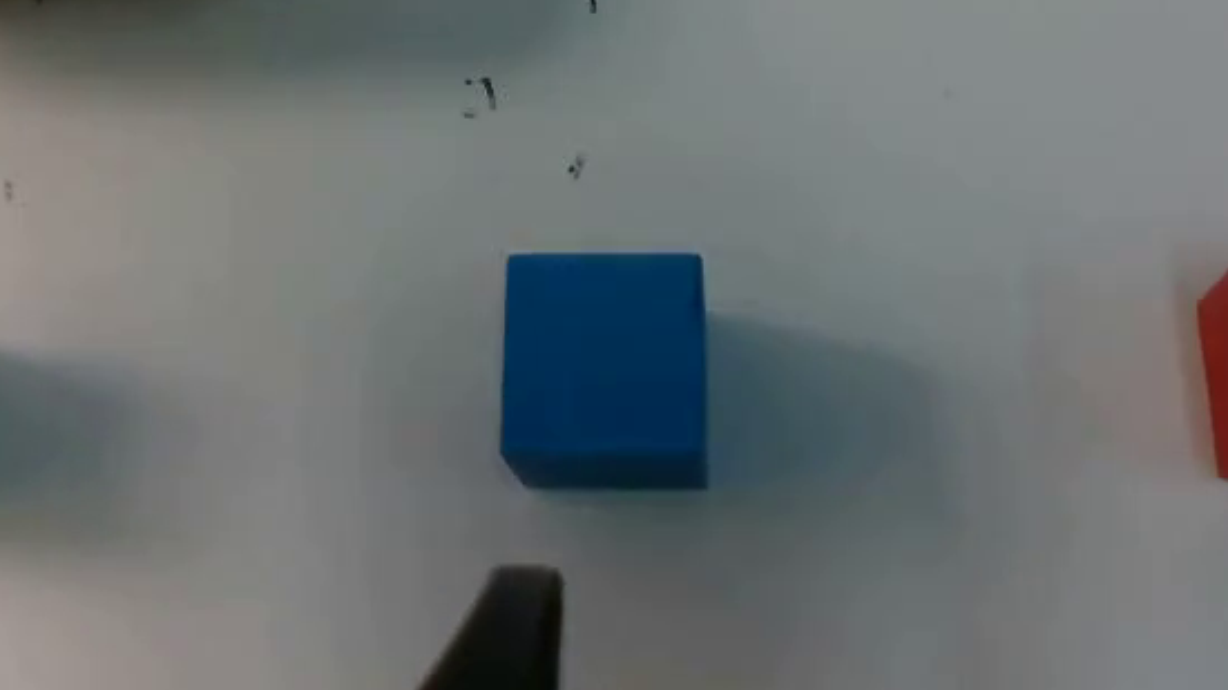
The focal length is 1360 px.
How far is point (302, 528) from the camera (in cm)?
37.0
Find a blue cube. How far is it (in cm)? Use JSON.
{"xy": [603, 347], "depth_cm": 32.5}
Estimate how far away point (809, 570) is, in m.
0.353
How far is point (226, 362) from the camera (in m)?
0.387
